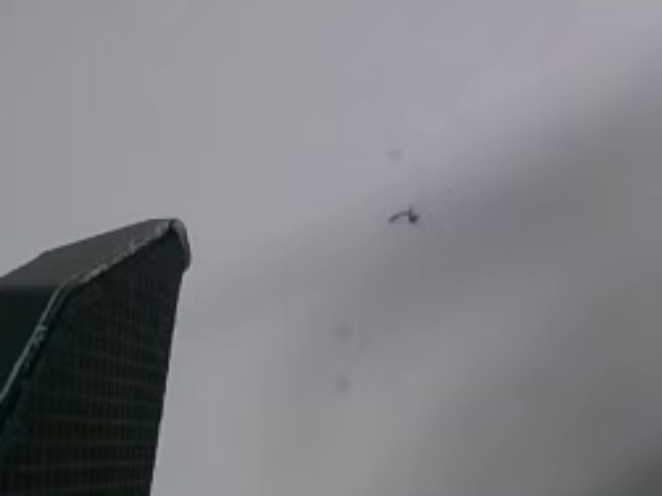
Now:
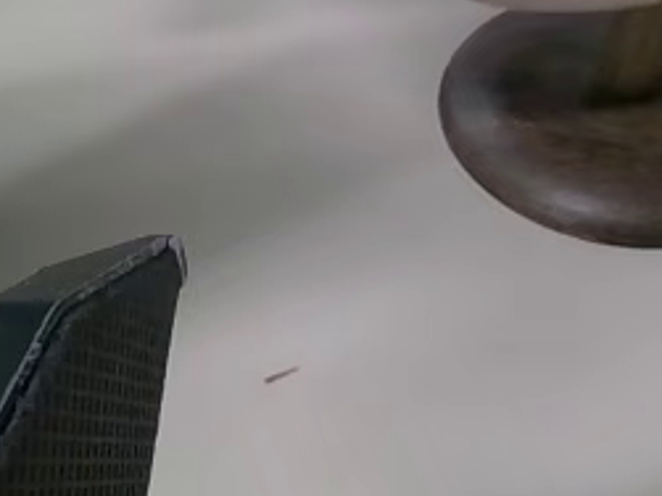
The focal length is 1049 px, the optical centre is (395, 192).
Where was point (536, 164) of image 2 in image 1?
out of view
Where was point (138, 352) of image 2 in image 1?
on the gripper
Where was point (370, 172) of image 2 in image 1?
out of view
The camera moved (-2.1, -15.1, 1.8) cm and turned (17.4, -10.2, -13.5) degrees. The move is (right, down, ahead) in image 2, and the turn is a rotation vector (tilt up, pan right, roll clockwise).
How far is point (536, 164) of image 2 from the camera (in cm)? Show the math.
In image 1: out of view, so can't triangulate
Estimated depth ≈ 41.1 cm
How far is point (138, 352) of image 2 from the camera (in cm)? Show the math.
In image 1: it moves with the camera, so can't triangulate
Estimated depth ≈ 8.9 cm
